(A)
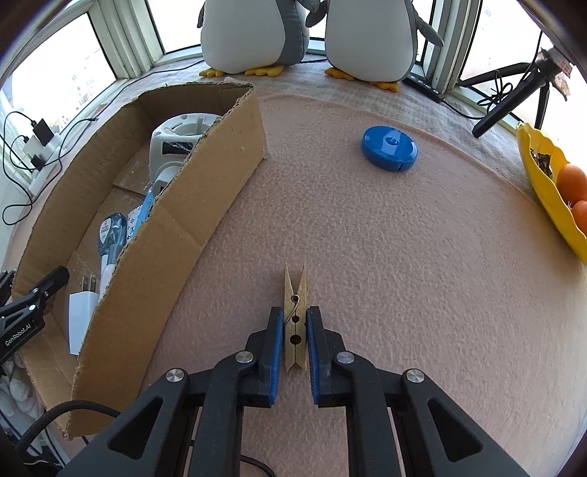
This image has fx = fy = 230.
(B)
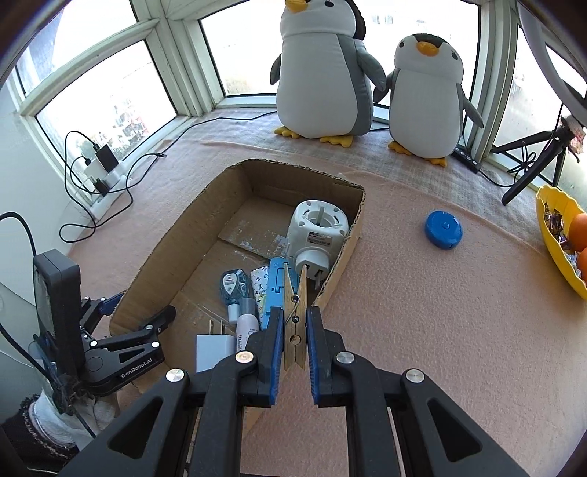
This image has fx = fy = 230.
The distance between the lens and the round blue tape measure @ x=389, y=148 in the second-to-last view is 159 millimeters.
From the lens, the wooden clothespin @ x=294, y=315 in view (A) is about 117 millimeters away.
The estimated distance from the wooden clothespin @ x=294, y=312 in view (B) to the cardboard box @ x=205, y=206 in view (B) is 188 millimeters.
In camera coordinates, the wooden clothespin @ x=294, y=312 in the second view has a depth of 114 millimeters.
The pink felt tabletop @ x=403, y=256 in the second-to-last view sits 137 millimeters from the camera.
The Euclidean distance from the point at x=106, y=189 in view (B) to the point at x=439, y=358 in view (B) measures 655 millimeters.
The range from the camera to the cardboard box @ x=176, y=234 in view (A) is 107 millimeters.
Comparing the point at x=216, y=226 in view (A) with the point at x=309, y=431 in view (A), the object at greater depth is the point at x=216, y=226 in view (A).
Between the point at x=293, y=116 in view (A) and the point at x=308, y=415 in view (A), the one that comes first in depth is the point at x=308, y=415 in view (A).
